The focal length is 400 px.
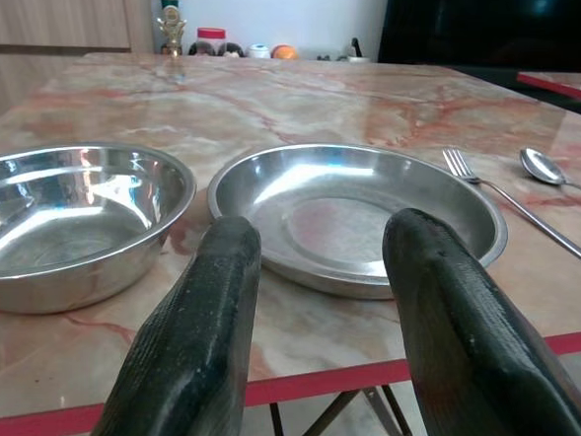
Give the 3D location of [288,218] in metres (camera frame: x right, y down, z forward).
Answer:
(-0.002, 0.000, 0.303)

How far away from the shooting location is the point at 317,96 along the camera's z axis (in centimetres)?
65.5

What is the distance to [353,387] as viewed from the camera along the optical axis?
199 millimetres

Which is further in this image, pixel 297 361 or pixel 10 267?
pixel 10 267

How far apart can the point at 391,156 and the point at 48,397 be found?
294 millimetres

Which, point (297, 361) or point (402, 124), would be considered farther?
point (402, 124)

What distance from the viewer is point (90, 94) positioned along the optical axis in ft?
1.93

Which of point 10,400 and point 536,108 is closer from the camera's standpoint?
point 10,400

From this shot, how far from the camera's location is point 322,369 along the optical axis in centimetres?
19.2

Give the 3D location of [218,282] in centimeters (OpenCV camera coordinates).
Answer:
(-1.2, 1.1, 6.7)

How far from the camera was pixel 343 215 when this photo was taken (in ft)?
1.03

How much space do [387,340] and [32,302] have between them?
177 millimetres

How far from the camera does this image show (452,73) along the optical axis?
956 mm

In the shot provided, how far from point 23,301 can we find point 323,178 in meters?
0.24

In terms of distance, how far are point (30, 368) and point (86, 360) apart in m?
0.02

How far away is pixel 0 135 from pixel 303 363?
16.59 inches

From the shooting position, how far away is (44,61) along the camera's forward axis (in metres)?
0.95

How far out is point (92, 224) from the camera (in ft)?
0.88

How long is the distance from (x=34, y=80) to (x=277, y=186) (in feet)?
3.06

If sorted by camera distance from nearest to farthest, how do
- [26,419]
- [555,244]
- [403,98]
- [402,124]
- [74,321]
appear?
[26,419]
[74,321]
[555,244]
[402,124]
[403,98]

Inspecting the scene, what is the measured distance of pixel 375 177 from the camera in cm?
35.2

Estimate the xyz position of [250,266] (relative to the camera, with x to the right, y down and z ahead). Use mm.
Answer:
(-8, 9, 78)

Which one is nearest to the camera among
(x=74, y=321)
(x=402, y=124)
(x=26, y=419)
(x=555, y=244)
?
(x=26, y=419)
